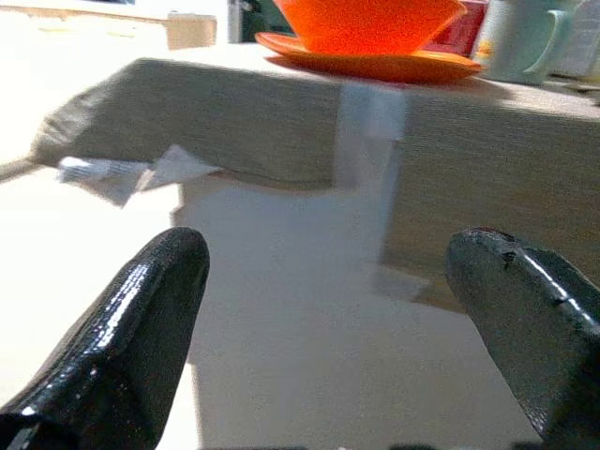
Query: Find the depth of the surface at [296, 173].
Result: 308 mm
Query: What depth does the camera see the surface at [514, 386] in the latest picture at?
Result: 79 mm
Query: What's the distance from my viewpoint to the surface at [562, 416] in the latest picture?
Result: 65 mm
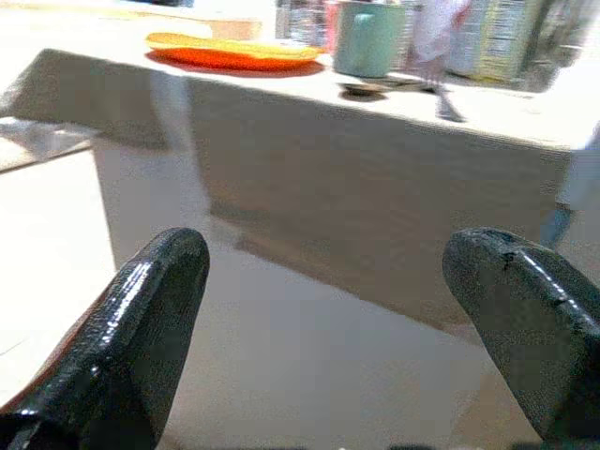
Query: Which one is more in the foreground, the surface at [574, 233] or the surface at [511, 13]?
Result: the surface at [574, 233]
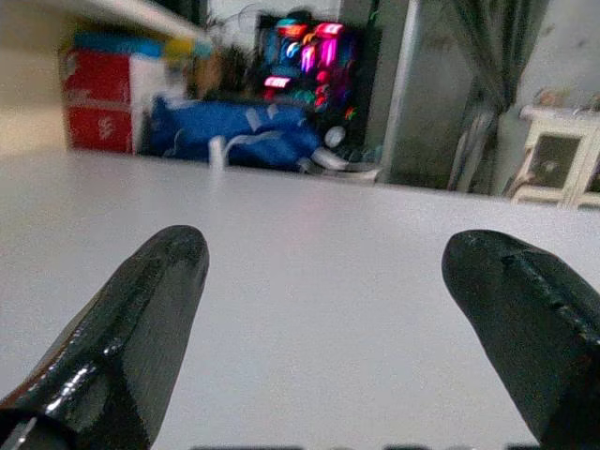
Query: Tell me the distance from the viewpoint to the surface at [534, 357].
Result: 71 mm
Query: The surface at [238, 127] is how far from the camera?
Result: 797 mm
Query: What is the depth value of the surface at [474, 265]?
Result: 91 mm
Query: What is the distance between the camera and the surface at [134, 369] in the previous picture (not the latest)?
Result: 61 mm
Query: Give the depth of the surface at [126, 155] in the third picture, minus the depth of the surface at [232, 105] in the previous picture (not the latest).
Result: 507 mm
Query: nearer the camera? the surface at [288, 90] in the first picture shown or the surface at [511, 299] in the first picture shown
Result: the surface at [511, 299] in the first picture shown
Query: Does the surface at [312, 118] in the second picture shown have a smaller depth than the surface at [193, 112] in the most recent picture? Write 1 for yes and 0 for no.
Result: 1
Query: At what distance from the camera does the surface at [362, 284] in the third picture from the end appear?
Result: 358 mm
